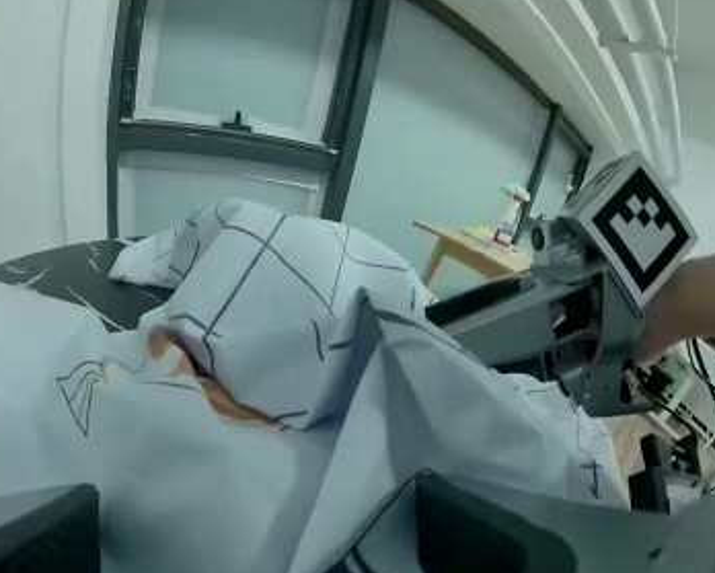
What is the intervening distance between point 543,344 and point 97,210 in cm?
93.0

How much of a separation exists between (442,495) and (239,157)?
122.4 cm

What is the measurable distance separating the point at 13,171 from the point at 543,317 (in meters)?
1.02

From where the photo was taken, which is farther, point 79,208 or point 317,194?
point 317,194

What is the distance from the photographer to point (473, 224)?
213.6 cm

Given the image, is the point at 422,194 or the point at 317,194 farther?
the point at 422,194

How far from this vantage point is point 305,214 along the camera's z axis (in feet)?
4.59

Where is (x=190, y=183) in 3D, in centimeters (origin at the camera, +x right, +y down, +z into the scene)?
(-60.9, -41.3, 104.7)

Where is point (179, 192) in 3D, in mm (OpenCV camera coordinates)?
(-649, -383, 1037)

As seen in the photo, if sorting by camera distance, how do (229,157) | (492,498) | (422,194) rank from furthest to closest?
(422,194) → (229,157) → (492,498)

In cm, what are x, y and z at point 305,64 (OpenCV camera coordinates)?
(-15.5, -89.0, 112.4)

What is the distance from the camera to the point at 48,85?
0.44 meters

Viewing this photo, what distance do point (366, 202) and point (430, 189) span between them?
43.3 cm

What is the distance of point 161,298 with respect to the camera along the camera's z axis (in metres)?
0.31

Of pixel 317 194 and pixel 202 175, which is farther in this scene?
pixel 317 194

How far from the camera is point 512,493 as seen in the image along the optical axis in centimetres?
7.8

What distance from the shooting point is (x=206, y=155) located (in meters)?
1.00

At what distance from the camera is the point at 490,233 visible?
4.742 feet

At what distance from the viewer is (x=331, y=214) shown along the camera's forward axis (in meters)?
1.39

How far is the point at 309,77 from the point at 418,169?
2.400 feet

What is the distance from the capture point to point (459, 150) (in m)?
1.78

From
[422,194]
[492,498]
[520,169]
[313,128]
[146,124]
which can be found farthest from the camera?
[520,169]

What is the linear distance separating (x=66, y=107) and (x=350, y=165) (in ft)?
3.45
